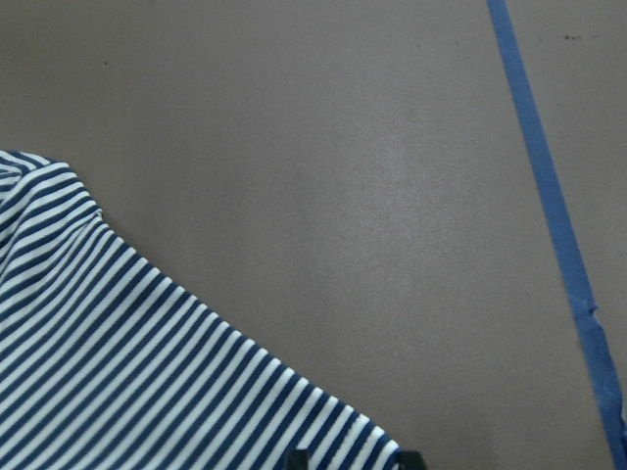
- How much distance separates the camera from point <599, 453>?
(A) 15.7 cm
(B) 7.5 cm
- A
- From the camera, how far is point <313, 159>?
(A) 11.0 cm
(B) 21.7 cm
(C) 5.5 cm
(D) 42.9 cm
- B
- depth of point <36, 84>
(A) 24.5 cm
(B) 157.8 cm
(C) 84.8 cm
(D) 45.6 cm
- A
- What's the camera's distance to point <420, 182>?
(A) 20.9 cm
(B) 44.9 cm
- A
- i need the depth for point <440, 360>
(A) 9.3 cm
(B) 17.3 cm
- B
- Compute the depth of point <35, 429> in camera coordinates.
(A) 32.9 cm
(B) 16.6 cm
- B
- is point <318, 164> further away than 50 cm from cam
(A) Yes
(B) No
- B
